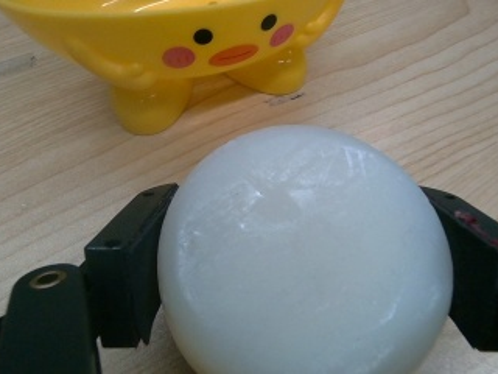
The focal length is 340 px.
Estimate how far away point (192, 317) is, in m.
0.066
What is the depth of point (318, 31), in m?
0.120
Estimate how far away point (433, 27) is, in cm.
18.6
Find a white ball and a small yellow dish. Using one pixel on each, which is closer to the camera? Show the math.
White ball: at (307, 265), depth ≈ 6.7 cm
Small yellow dish: at (151, 42), depth ≈ 9.5 cm
Depths: 6.7 < 9.5
Closer to the camera: white ball
